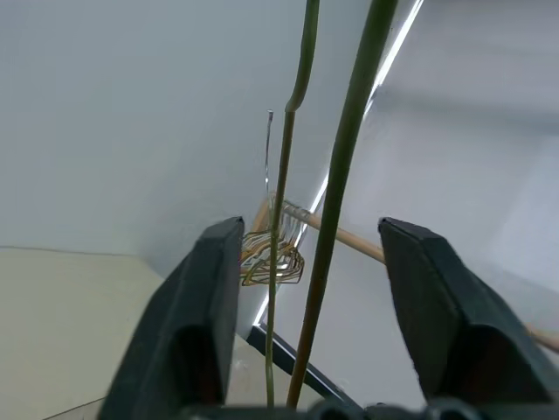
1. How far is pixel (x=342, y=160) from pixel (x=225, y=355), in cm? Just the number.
5.3
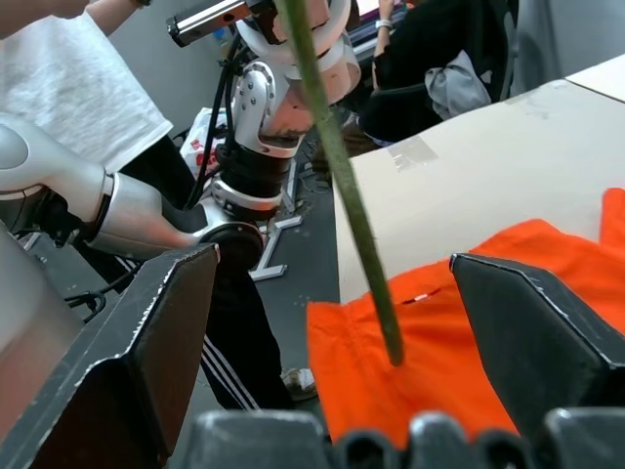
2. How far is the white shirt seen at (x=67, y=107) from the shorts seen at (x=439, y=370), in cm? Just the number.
85.4
